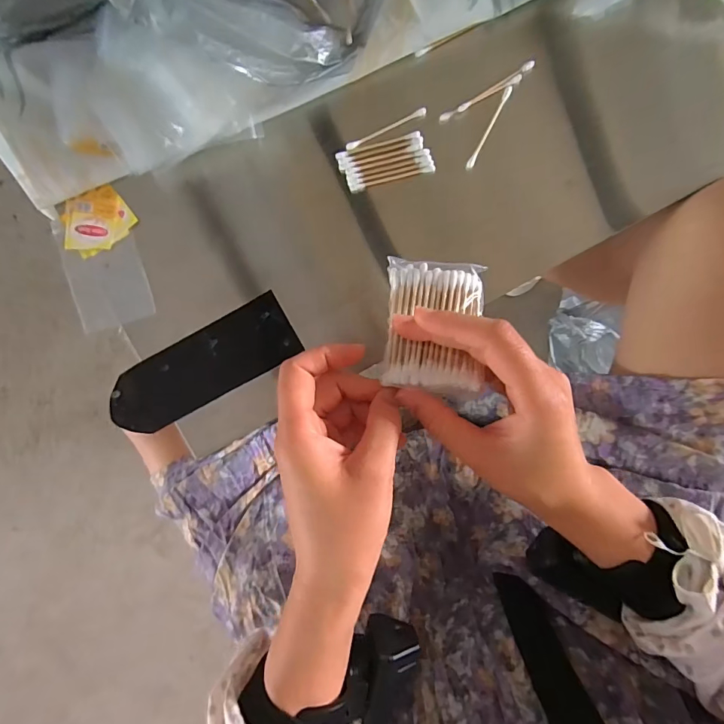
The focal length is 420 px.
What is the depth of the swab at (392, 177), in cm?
35.4
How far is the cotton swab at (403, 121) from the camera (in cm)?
34.9
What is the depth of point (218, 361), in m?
0.371
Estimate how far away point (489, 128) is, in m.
0.344
